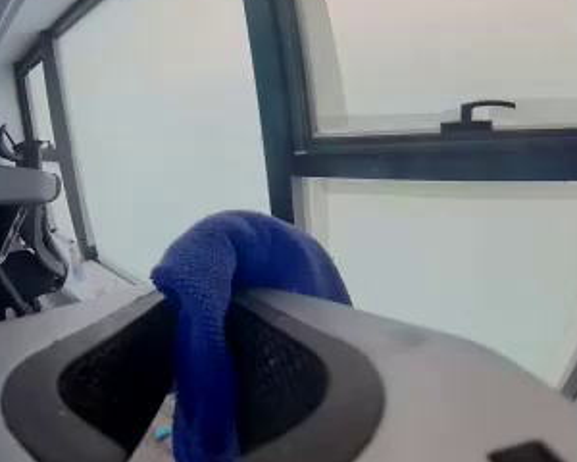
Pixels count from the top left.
1. Depth of the blue cloth at <258, 249> from the viewer? Reply in plain English.
Roughly 10.2 cm.
2. What is the true 3D distance from the small handle at <468, 110> to the blue cloth at <258, 249>? Reply in plain English.
71.2 cm or so.
3. how far away is the small handle at <468, 110> from the camera in this shot
Reply in plain English.
It's roughly 61.1 cm from the lens.
